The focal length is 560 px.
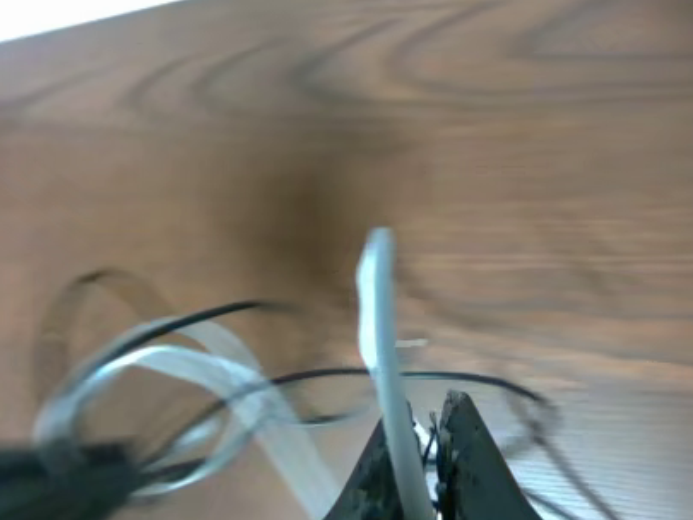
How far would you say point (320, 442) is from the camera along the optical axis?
44.4 centimetres

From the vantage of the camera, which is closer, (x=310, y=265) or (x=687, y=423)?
(x=687, y=423)

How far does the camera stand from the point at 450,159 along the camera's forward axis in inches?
16.51

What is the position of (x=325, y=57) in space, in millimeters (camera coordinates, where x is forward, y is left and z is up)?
(486, 16, 177)

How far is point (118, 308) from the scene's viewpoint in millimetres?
566

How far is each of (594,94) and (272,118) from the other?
0.902ft

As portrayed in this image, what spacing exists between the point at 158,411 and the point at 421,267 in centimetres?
28.1

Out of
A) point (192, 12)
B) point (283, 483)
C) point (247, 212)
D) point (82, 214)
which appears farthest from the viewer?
point (82, 214)

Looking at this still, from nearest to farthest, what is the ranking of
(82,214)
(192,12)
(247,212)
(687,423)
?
(687,423) < (247,212) < (192,12) < (82,214)

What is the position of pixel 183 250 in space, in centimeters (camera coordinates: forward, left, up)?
(53.6, 14.7, 0.9)

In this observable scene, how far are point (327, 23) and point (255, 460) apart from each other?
14.91 inches

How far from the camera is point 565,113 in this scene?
1.249ft

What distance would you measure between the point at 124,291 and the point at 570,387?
0.421 metres

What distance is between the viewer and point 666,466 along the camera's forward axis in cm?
32.5

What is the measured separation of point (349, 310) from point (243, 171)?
0.167 m

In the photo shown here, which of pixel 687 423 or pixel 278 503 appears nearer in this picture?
pixel 687 423

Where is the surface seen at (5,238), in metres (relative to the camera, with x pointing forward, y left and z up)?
(0.663, 0.372, 0.024)

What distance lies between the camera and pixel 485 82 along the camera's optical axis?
0.413 meters

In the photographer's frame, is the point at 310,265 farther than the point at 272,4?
No

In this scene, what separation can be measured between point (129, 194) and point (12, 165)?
0.626ft

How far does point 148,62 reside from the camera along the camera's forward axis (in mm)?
592

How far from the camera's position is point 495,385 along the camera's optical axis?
38.3cm

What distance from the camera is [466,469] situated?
0.224 feet
